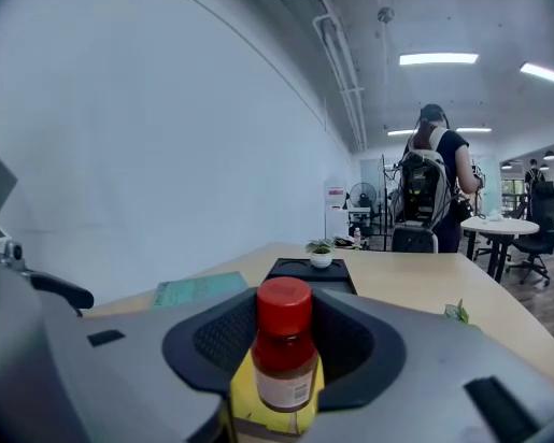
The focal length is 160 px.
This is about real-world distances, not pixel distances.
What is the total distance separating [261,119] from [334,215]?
5.419 feet

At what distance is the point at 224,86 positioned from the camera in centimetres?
69.5

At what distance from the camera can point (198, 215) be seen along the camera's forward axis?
645 mm

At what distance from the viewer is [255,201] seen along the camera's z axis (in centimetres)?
96.1

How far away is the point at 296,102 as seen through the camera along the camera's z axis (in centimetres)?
146.2

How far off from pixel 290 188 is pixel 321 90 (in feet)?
7.345

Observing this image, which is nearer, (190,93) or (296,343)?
(296,343)

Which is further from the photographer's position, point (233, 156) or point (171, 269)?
point (233, 156)

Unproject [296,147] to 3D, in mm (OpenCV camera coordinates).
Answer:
(183, -703, 1444)

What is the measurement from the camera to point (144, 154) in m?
0.443

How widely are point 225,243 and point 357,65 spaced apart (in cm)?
386.9

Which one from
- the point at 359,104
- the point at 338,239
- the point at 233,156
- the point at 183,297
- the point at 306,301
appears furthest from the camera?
the point at 359,104

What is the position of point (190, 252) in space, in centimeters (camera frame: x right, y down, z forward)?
(-34.6, 12.7, 61.3)

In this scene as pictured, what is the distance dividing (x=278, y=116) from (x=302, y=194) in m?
0.750

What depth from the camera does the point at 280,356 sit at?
3.62 inches

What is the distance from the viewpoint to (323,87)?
2.372m

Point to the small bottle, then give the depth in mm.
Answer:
(286,357), 91 mm

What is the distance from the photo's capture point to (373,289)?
1.362ft
